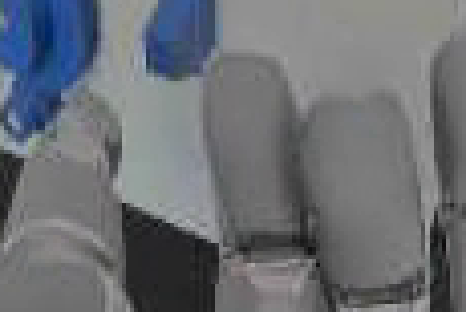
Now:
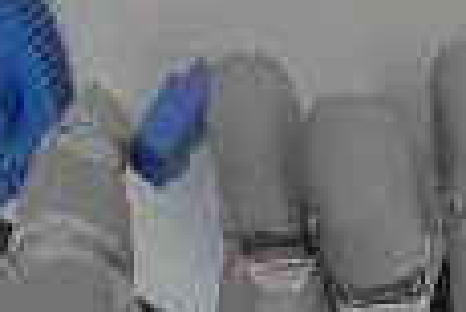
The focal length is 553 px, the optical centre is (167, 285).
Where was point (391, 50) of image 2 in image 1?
out of view
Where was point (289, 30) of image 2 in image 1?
out of view
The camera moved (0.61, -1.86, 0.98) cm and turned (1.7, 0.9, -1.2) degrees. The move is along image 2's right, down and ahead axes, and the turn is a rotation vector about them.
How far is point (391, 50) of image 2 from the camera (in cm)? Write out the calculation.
Same point in image 1: out of view, so can't triangulate
Estimated depth ≈ 12.1 cm
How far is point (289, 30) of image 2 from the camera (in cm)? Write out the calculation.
Same point in image 1: out of view, so can't triangulate
Estimated depth ≈ 13.4 cm
